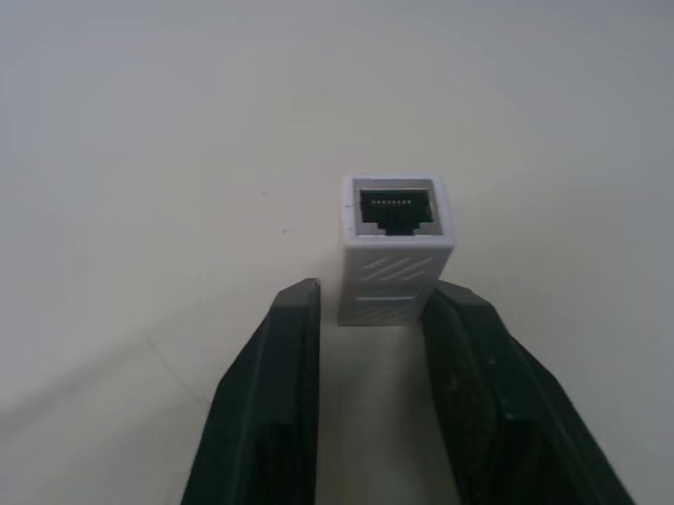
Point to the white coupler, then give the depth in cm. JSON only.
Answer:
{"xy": [395, 250], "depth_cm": 7.9}

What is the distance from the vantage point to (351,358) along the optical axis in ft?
0.31

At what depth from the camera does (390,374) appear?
9.3cm

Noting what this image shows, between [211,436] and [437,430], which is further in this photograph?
[437,430]

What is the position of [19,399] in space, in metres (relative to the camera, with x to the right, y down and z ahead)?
(-0.069, 0.031, 0.089)

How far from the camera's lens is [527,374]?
64 mm

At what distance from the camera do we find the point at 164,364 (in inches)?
3.66

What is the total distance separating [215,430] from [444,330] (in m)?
0.04

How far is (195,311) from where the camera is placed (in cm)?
9.9

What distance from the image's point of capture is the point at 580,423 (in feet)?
0.20

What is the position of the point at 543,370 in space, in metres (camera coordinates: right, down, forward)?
(0.033, 0.019, 0.066)

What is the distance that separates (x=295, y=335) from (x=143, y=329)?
4.5 cm

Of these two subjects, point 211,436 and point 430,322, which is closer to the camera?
point 211,436

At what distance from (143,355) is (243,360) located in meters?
0.04

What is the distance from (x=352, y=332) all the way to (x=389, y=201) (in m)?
0.03

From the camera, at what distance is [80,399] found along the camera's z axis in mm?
89

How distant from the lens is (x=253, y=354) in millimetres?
70

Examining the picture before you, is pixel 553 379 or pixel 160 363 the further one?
pixel 160 363
